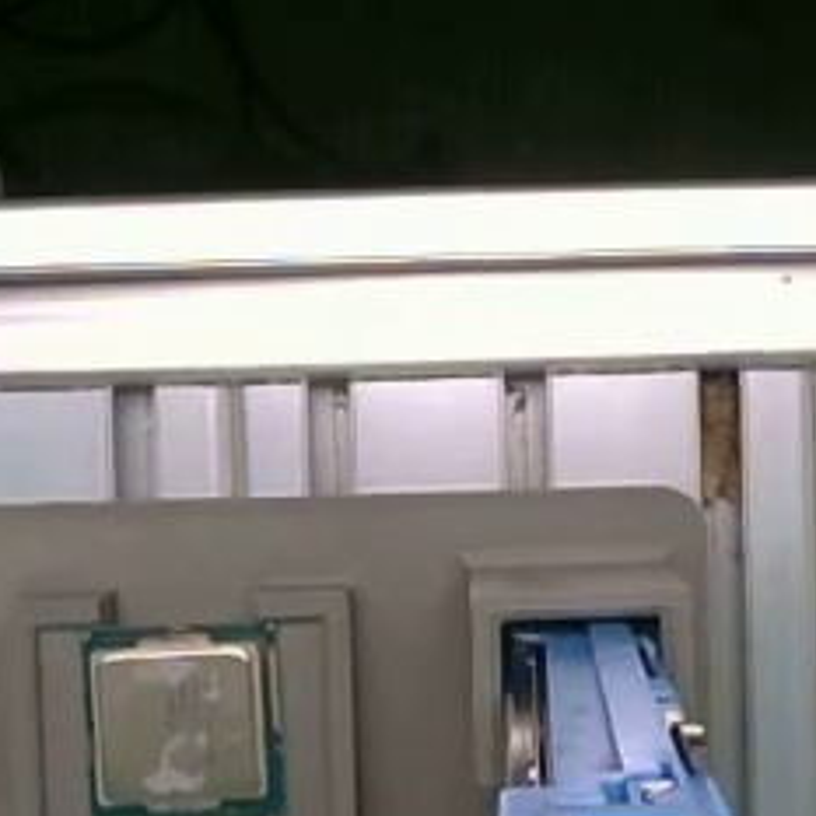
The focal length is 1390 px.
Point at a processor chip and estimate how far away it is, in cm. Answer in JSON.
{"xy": [183, 744], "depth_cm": 26.2}
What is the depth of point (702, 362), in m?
0.28
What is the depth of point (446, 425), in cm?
28.2
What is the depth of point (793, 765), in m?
0.29
